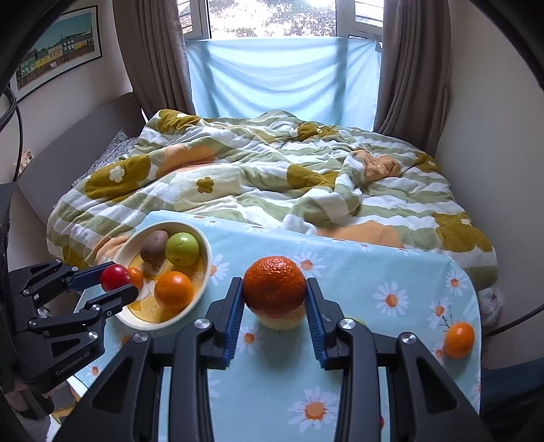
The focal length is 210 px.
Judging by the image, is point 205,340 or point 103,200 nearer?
point 205,340

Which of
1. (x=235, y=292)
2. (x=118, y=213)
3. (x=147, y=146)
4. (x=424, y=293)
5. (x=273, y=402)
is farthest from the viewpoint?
(x=147, y=146)

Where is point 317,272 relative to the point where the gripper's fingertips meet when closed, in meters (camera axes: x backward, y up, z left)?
(-0.191, -0.027, -0.070)

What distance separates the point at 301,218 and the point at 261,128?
691 millimetres

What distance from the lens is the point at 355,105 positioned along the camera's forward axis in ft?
3.943

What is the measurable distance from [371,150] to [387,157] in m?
0.140

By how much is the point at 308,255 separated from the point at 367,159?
0.664 m

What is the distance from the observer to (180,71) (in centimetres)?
98.8

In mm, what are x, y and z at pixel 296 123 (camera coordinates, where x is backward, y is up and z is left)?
(-1093, 632, -140)

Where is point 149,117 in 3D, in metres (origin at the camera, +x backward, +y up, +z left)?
(-1.241, 0.895, 0.963)

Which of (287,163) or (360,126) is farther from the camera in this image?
(360,126)

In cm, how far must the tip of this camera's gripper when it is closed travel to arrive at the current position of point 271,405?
19.2

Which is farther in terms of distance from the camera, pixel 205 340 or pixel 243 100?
pixel 243 100

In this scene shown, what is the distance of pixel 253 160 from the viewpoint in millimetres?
838

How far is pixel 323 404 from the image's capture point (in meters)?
0.192

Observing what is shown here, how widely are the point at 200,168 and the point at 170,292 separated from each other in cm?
63.9

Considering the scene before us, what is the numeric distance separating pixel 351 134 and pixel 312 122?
0.255 metres

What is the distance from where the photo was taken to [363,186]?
772mm

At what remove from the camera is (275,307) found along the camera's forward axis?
4.26 inches

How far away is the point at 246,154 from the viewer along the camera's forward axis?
0.872 m

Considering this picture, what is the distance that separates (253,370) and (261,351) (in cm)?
2.9

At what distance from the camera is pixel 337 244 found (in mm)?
356

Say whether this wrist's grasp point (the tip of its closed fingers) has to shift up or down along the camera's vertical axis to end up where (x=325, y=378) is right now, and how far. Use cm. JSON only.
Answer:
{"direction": "down", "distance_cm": 15.1}

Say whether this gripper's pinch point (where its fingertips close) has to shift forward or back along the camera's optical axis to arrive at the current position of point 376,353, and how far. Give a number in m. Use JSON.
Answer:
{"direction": "back", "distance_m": 0.071}

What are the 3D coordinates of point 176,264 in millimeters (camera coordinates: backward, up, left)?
(-306, -52, 153)

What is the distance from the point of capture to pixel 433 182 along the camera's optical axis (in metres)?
0.712

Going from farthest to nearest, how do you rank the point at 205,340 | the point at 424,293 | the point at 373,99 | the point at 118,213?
the point at 373,99 > the point at 118,213 > the point at 424,293 > the point at 205,340
